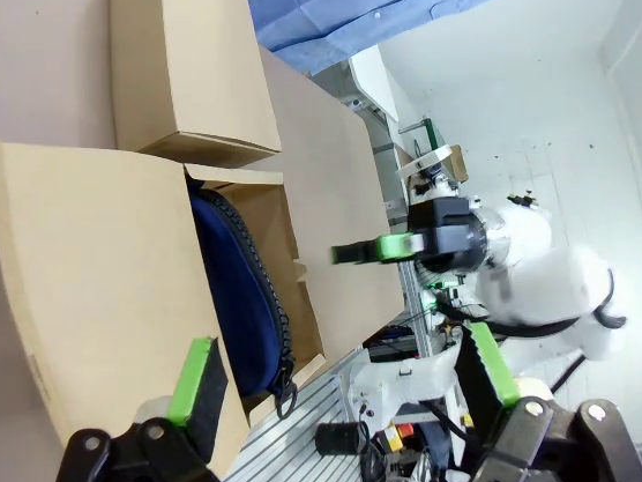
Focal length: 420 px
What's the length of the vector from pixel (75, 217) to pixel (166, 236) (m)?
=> 0.09
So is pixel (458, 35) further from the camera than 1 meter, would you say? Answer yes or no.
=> yes
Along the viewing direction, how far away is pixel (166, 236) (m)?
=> 0.30
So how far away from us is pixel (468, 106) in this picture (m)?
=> 3.42
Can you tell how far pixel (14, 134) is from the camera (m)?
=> 0.27
